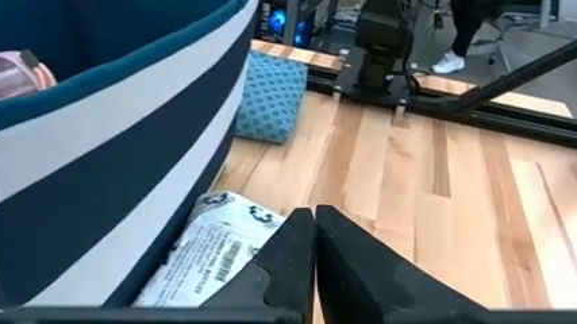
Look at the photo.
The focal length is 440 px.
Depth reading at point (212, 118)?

The depth is 34.4 cm.

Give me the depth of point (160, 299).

Its depth is about 32.4 cm.

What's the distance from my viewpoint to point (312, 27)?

Around 289.3 cm.

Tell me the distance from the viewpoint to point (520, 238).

Roughly 51.2 cm.

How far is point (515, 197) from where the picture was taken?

It's roughly 57.7 cm from the lens.

